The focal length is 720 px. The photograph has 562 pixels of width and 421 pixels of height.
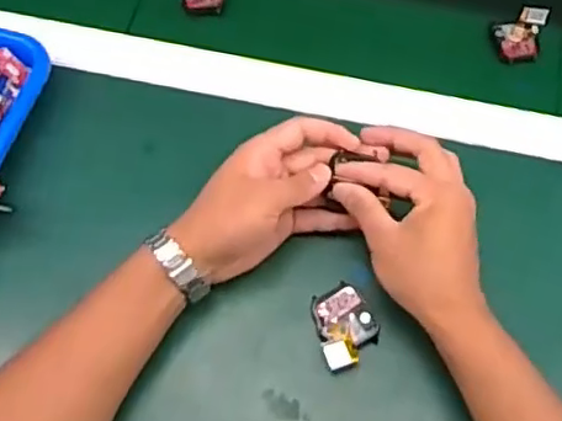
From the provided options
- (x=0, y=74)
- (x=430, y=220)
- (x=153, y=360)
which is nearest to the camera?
(x=430, y=220)

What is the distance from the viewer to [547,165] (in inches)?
21.00

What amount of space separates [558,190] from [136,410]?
1.116 ft

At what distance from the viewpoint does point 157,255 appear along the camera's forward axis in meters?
0.465

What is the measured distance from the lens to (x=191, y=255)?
0.466 metres

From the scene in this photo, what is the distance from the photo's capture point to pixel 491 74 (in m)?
0.594

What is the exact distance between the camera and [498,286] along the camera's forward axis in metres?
0.539

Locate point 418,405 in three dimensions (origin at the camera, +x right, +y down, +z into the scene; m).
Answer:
(0.092, 0.130, 0.477)

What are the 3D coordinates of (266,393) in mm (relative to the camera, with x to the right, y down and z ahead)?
(-9, 122, 489)

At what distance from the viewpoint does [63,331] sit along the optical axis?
45.2cm

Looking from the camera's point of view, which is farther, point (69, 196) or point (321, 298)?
point (69, 196)

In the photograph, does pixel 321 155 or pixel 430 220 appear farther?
pixel 321 155

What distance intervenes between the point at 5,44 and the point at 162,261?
23.2 cm

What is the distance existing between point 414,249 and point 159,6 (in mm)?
326

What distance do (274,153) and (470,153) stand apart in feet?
0.522

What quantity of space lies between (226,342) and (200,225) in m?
0.085

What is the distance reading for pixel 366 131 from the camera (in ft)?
1.642

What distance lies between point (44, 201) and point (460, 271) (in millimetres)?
320

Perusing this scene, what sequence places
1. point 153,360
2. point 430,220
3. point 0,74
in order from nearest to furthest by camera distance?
point 430,220, point 153,360, point 0,74

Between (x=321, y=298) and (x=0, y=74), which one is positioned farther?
(x=0, y=74)

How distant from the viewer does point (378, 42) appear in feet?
2.037

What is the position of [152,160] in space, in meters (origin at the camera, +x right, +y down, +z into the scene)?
(-0.103, -0.041, 0.594)

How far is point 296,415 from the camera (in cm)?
48.4
